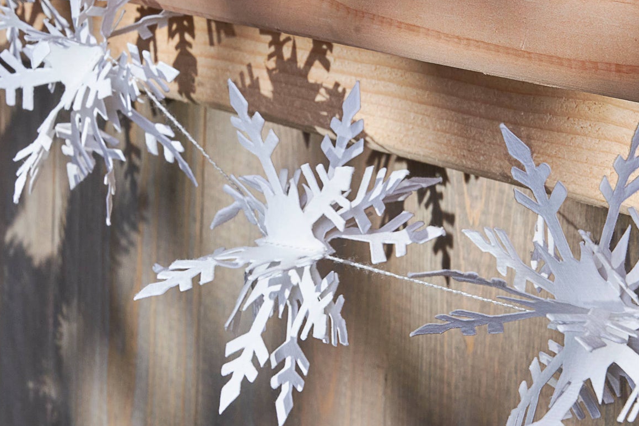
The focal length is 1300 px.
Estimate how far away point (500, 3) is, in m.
0.29
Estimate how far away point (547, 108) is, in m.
0.33
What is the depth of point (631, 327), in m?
0.28
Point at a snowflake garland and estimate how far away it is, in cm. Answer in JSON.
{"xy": [297, 245], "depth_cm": 32.9}
